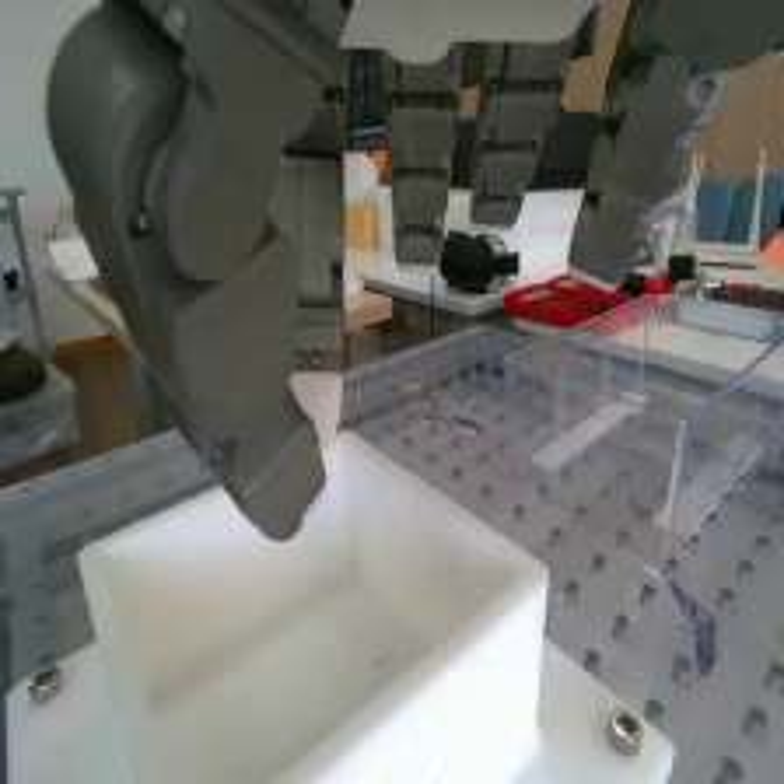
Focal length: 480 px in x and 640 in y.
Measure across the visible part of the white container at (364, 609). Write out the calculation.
Real size ≈ 13.6 cm
Edge pixels: (92, 609), (544, 609)
Size in the image = 544 - 92 = 452 px
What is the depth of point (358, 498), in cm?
20.6
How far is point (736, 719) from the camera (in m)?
0.171
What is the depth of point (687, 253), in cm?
101.4
